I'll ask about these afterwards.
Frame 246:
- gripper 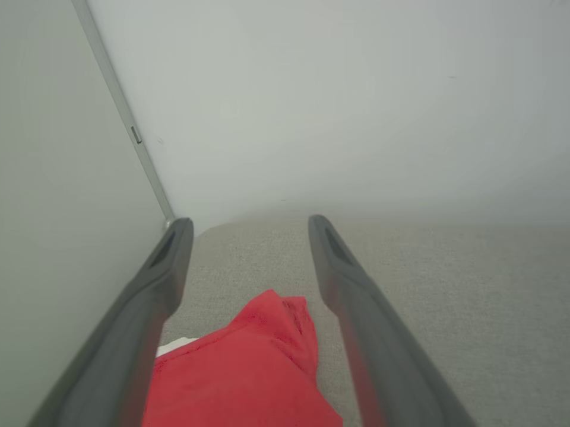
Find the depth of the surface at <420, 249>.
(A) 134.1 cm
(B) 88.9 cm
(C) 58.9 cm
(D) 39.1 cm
D
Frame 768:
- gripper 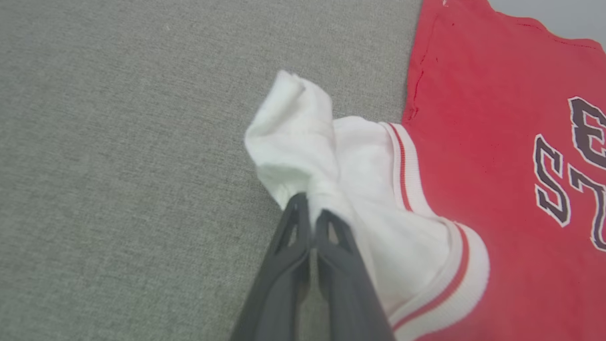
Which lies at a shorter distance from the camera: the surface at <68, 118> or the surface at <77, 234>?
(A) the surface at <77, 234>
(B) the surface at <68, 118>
A
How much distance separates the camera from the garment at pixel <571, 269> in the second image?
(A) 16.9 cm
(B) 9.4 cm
A
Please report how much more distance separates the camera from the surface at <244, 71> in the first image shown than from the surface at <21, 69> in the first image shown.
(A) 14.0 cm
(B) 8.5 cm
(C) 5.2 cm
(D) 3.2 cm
A
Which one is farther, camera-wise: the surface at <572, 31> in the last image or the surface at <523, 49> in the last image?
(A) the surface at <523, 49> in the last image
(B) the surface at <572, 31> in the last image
B
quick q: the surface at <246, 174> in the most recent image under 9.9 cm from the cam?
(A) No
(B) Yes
A
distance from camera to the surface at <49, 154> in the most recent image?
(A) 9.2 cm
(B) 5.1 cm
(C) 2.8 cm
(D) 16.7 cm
D
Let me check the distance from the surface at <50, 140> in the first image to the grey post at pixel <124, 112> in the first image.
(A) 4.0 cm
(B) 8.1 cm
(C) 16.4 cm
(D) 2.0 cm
C
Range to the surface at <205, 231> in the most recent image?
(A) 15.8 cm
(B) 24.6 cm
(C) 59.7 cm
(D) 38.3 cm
A
